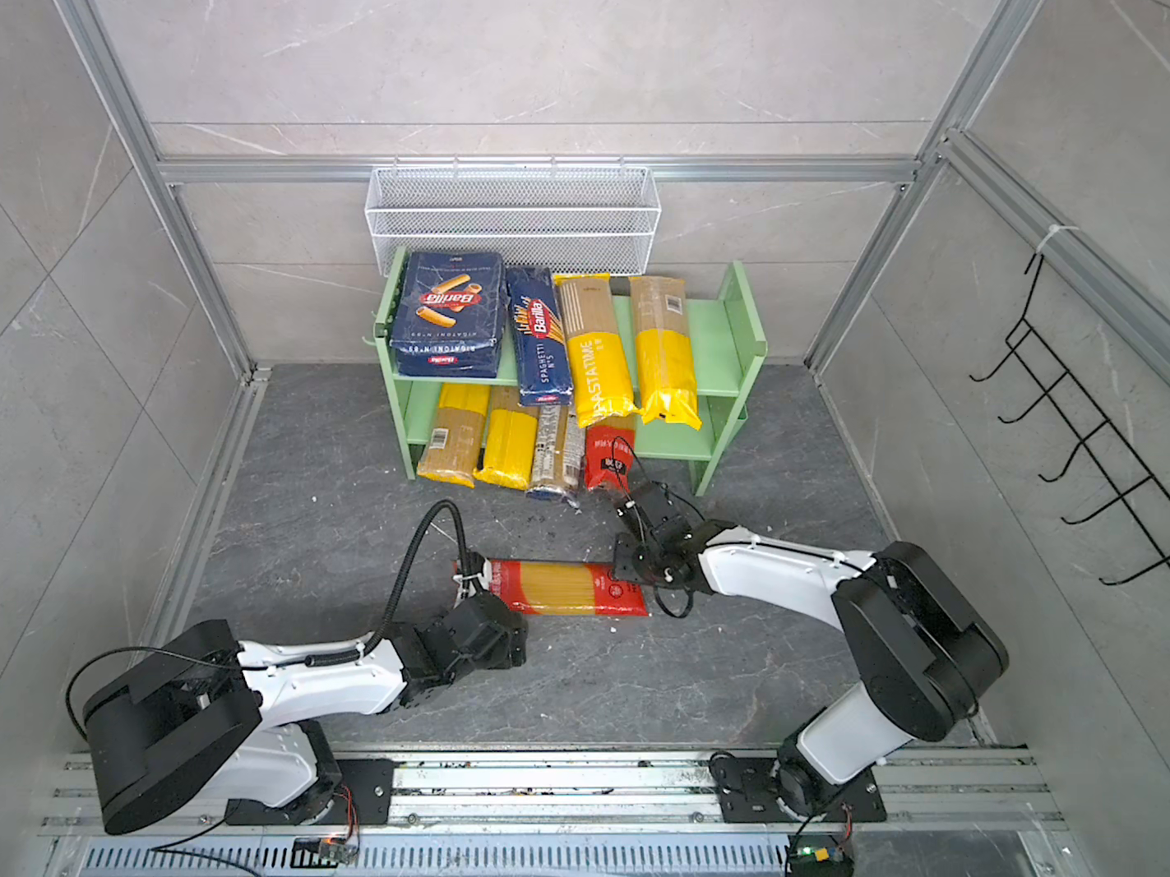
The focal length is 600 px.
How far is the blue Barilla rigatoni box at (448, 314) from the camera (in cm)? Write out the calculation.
Opposite edges: (392, 314), (505, 314)
Actual span ~ 15.4 cm
Apparent span = 505 - 392 = 113 px
Distance from the camera = focal length * actual span / apparent span = 600 * 15.4 / 113 = 81.8 cm
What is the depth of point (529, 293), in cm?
89.7
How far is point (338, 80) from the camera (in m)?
0.844
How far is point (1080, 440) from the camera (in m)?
0.703
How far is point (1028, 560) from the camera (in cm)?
77.6
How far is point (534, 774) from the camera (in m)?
0.781
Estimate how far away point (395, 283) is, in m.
0.842
